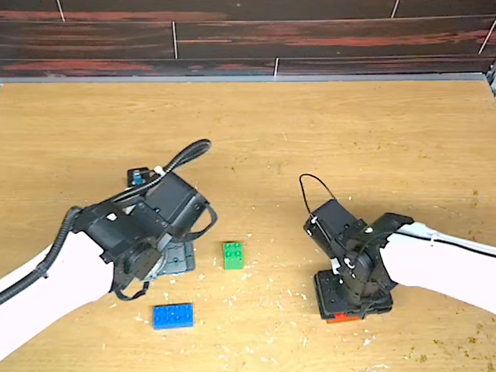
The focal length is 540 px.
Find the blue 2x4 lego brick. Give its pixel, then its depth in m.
(177, 316), 0.869 m
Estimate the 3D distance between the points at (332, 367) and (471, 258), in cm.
38.7
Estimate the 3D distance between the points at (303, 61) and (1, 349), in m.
0.91
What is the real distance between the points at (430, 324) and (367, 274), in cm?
31.1
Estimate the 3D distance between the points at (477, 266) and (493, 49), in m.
0.83
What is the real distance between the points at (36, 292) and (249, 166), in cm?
64.0
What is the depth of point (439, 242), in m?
0.59
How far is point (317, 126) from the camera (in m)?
1.14
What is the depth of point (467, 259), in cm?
54.7
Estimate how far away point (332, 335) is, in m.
0.87
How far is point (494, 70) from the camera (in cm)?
123.0
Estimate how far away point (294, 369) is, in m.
0.84
